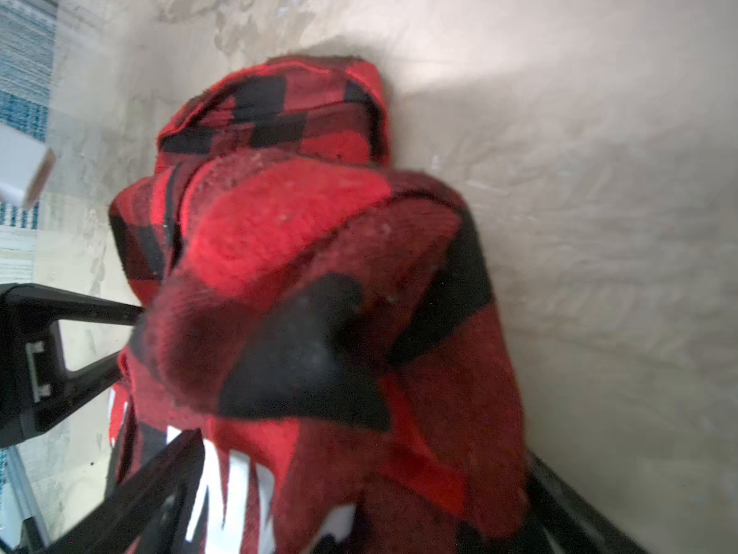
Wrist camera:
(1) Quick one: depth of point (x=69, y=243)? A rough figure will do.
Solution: 36 cm
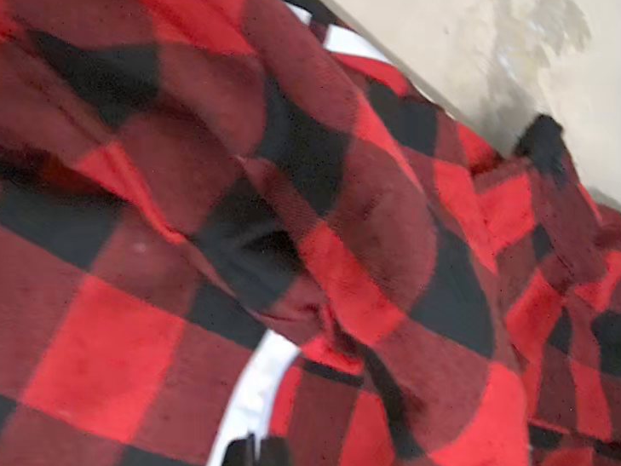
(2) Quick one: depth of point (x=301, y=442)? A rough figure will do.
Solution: 25 cm
